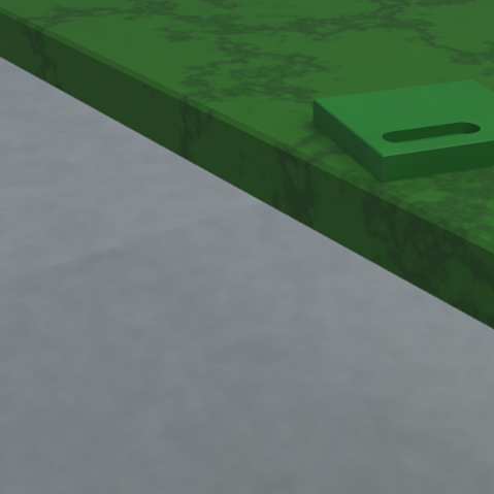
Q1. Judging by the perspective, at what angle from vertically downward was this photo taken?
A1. 63 deg

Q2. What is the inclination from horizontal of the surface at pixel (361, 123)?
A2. 0 deg

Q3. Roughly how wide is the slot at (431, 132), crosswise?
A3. 12 mm

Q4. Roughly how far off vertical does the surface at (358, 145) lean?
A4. 0 deg

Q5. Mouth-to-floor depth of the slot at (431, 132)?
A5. 5 mm

